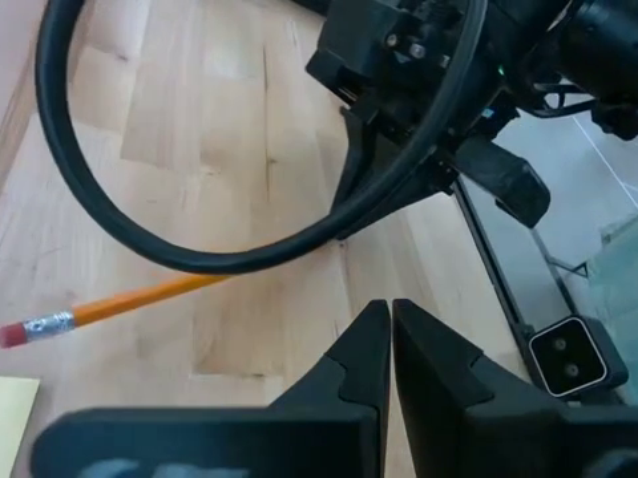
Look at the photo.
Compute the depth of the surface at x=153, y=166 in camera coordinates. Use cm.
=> 25.5 centimeters
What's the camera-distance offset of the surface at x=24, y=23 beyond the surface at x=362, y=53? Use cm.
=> 7.3 centimeters
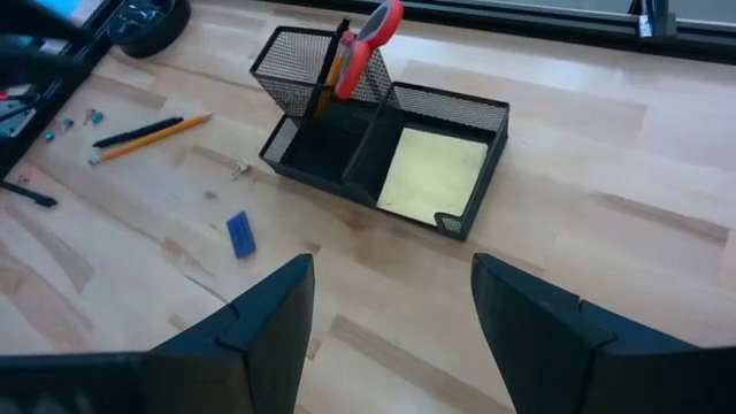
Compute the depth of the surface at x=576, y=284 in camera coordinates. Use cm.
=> 26.9 centimeters
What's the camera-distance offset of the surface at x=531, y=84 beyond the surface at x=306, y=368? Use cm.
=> 4.6 centimeters
